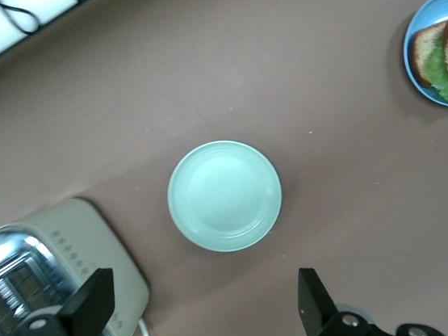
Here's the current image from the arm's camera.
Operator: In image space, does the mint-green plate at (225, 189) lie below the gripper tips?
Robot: no
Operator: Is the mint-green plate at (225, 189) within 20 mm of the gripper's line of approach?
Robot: no
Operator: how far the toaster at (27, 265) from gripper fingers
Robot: 352 mm
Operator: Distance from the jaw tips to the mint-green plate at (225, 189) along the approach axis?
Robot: 399 mm
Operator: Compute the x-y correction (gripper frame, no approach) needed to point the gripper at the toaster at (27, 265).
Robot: left 248 mm, then down 99 mm
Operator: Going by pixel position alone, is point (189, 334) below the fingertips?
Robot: yes
